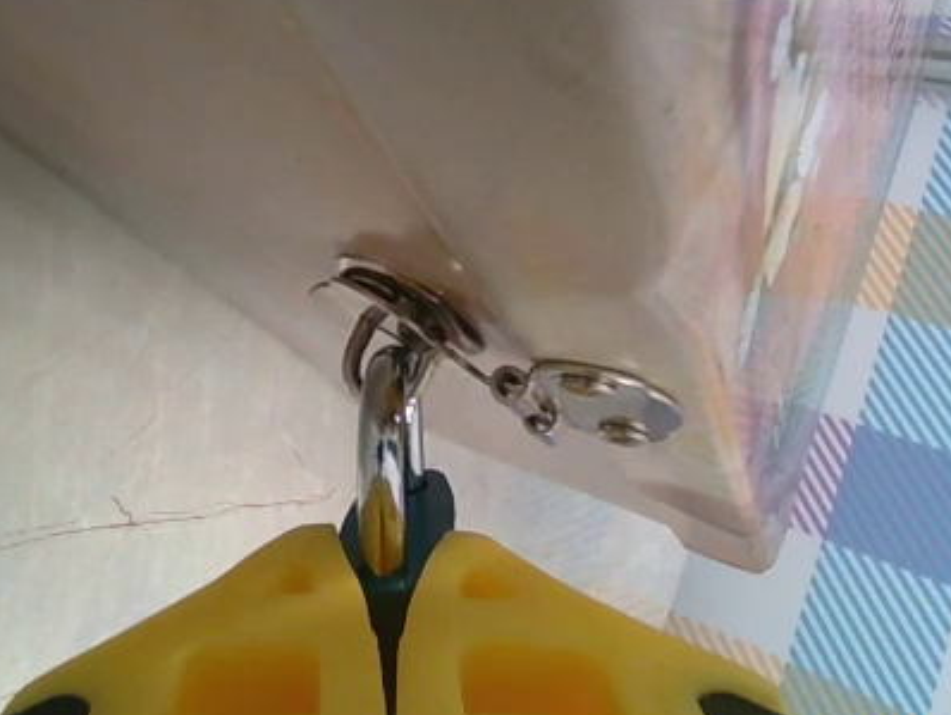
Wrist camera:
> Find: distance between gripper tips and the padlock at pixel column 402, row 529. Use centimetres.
1.0
